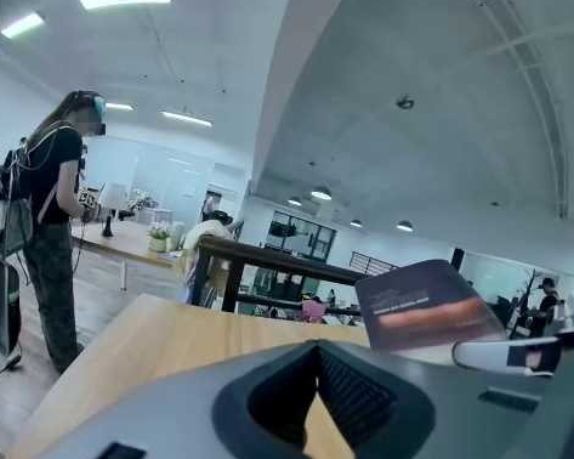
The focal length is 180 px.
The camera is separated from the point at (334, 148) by 418 cm.
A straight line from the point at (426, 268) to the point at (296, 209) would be 754 cm long.
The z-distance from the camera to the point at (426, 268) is 18 cm.
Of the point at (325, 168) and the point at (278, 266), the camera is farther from the point at (325, 168).
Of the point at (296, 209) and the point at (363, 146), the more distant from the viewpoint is the point at (296, 209).
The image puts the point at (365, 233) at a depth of 745 cm.
